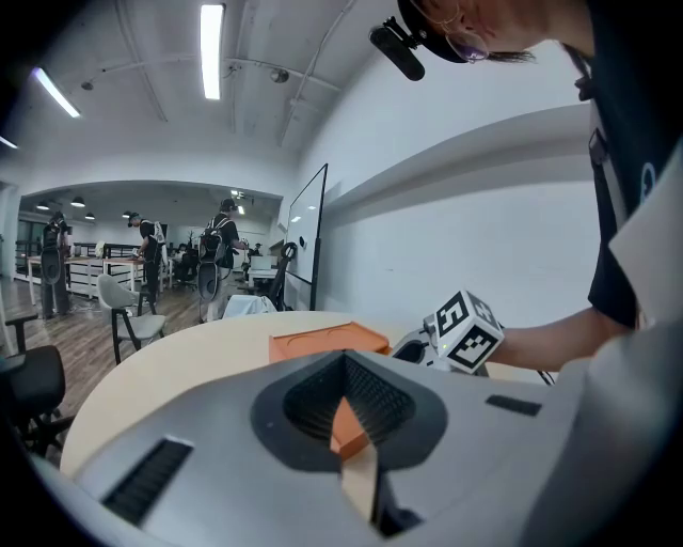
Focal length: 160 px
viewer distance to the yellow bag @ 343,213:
yellow bag not visible
